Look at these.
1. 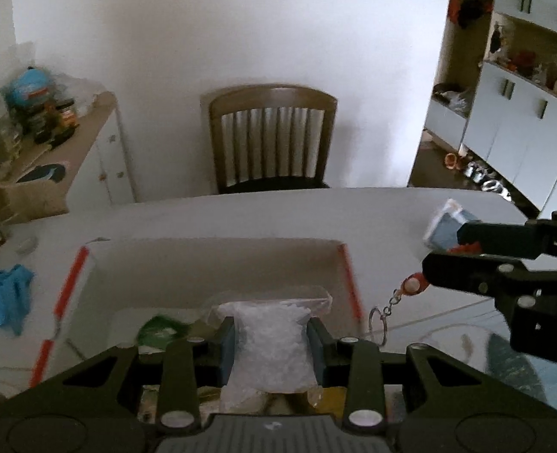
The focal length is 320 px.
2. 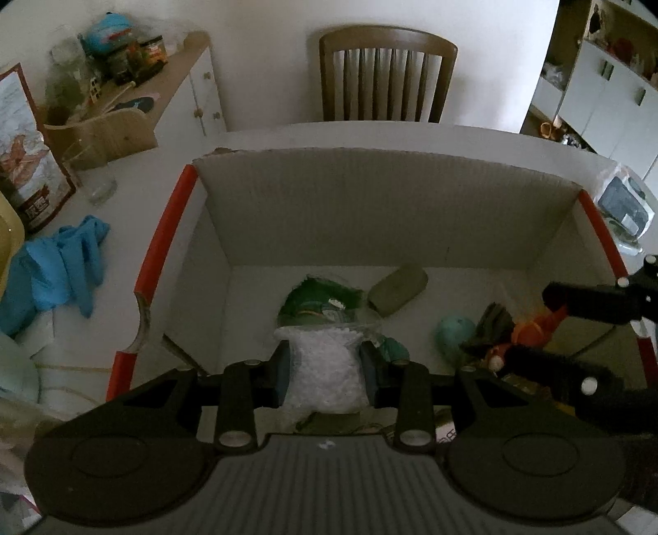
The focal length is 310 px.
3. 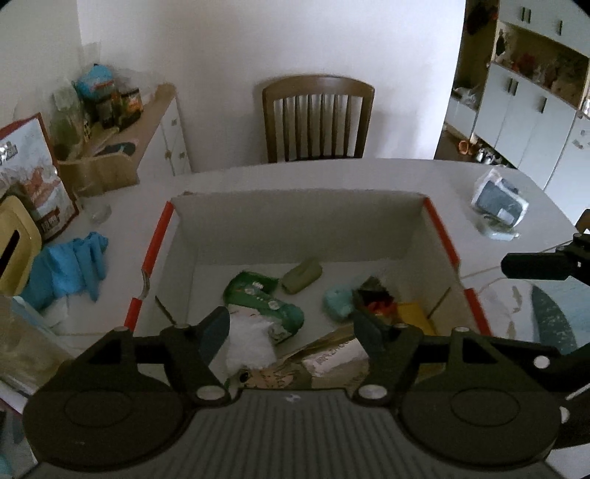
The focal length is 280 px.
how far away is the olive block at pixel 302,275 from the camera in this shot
It's about 31 centimetres away.
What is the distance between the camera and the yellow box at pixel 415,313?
I'd estimate 25 centimetres.
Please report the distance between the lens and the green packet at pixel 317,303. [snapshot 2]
The green packet at pixel 317,303 sits about 20 centimetres away.
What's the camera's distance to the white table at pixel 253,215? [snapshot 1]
Around 51 centimetres.
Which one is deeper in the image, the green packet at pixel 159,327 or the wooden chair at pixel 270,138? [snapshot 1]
The wooden chair is the farther one.
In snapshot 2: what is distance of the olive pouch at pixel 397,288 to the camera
Roughly 22 centimetres from the viewpoint.
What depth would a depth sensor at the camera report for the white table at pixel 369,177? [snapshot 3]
It's roughly 47 centimetres from the lens.
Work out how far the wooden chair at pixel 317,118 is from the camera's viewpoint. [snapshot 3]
Roughly 102 centimetres.
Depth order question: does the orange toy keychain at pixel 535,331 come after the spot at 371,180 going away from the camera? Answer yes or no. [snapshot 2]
no
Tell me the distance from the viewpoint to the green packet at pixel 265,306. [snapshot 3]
26 centimetres or so.
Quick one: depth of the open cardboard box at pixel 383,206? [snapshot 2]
It's about 20 centimetres away.
